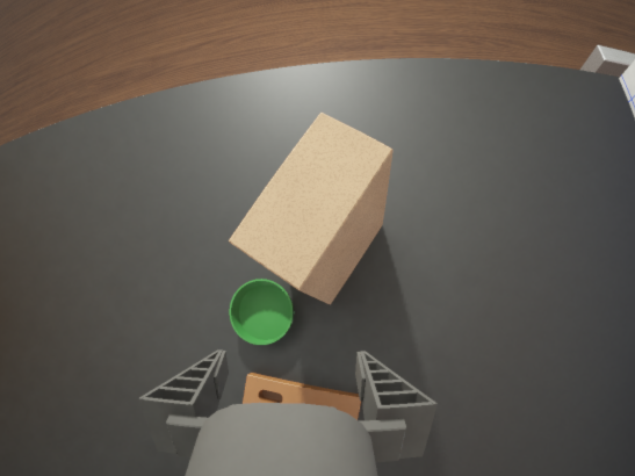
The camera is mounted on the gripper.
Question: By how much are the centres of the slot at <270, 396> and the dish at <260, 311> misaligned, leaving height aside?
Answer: 3.4 inches

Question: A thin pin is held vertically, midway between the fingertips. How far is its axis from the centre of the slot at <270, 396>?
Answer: 3.2 inches

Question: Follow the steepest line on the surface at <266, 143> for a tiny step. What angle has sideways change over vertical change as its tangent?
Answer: 90 deg

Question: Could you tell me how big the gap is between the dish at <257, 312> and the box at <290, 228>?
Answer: 0.5 inches

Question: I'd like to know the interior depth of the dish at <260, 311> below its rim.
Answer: 0.7 inches

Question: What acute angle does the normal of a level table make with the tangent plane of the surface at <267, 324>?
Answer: 90 deg

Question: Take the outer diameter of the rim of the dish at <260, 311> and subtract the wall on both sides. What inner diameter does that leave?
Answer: 2.5 inches

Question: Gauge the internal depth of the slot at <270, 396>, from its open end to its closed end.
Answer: 0.6 inches

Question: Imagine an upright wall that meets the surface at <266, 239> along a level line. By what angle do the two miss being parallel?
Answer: 90 deg

